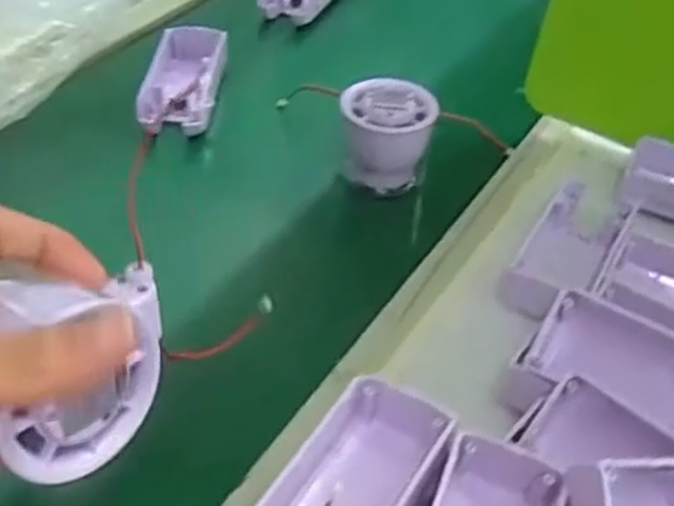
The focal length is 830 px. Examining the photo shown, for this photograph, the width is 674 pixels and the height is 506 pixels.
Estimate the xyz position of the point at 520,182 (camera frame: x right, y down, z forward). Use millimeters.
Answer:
(114, -44, 520)

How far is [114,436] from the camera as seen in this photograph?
0.270 metres

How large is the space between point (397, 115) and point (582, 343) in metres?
0.182

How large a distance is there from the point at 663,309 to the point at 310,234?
0.238 m

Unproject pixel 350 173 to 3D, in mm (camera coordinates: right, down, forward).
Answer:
(8, -51, 532)

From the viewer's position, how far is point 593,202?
0.509 m

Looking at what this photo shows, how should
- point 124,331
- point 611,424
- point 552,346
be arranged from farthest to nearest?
point 552,346, point 611,424, point 124,331

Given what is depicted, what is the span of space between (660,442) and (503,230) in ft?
0.551

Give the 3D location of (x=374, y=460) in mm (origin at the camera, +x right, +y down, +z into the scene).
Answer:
(15, 84, 336)

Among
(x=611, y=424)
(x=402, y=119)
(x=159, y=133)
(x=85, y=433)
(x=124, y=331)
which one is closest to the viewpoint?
(x=124, y=331)

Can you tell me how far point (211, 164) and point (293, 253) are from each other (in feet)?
0.278

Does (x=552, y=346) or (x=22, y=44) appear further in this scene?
(x=22, y=44)

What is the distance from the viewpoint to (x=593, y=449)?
346 mm

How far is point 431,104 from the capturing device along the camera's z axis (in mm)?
517

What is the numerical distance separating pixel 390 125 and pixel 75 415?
300mm

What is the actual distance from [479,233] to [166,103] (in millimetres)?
240

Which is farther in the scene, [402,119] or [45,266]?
[402,119]

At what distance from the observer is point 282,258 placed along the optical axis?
0.576 metres

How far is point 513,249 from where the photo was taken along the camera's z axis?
1.494 feet

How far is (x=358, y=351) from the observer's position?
1.411ft

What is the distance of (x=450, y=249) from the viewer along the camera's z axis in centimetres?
47.4

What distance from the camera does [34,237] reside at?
0.278m

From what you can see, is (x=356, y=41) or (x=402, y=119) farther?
(x=356, y=41)
